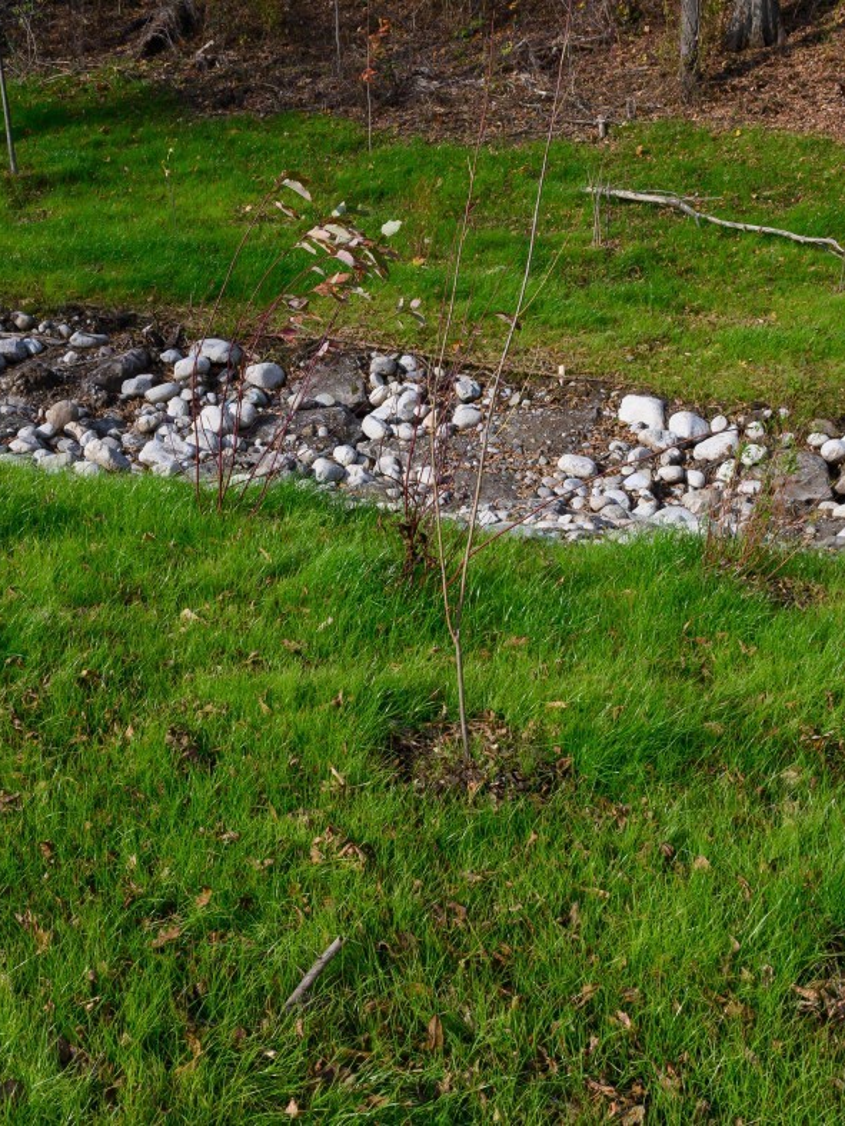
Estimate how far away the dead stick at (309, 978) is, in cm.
284.8
